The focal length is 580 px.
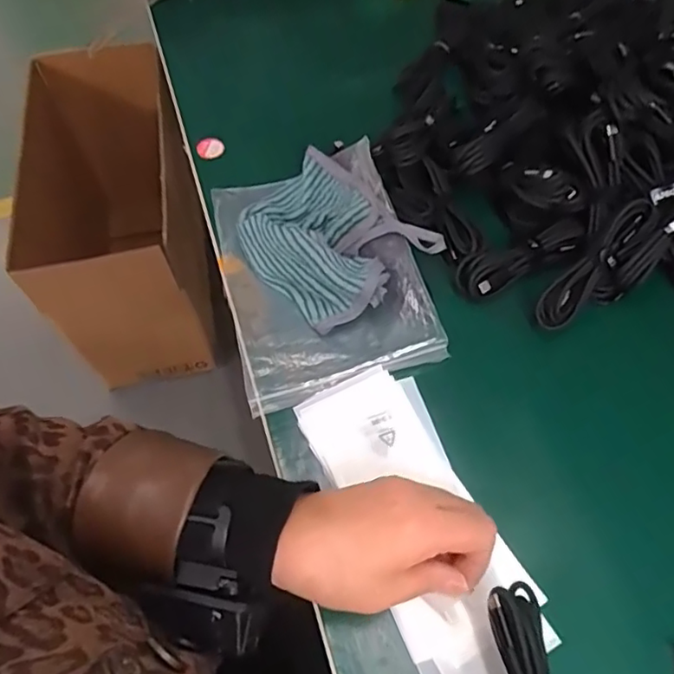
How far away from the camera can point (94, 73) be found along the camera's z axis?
111.5 centimetres

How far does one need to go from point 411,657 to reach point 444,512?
9.8 cm

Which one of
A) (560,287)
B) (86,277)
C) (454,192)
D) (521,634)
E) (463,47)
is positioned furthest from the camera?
(86,277)

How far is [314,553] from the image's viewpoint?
11.26 inches

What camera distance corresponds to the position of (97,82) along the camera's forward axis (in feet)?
3.662

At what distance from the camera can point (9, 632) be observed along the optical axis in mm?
195

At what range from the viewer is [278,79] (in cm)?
68.5

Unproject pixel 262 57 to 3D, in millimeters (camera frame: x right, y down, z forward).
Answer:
(-84, -316, 677)

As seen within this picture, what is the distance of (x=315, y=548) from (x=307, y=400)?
0.436ft

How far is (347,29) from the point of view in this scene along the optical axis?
25.79 inches

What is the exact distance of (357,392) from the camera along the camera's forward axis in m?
0.406

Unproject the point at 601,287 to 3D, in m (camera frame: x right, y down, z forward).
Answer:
(0.201, -0.037, 0.440)

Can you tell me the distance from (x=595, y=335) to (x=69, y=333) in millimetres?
914

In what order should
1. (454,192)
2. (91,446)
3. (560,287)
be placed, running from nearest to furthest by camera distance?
(91,446) < (560,287) < (454,192)

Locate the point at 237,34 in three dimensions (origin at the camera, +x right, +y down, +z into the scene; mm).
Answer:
(-110, -337, 667)

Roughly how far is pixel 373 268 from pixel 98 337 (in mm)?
811

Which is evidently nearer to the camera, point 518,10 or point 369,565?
point 369,565

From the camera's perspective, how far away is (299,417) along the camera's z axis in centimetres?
40.2

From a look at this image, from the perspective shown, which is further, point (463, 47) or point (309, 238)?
point (463, 47)

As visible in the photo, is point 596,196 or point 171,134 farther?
point 171,134

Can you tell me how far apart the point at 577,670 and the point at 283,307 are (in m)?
0.319

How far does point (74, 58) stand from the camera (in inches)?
44.49

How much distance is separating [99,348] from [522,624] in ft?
3.280
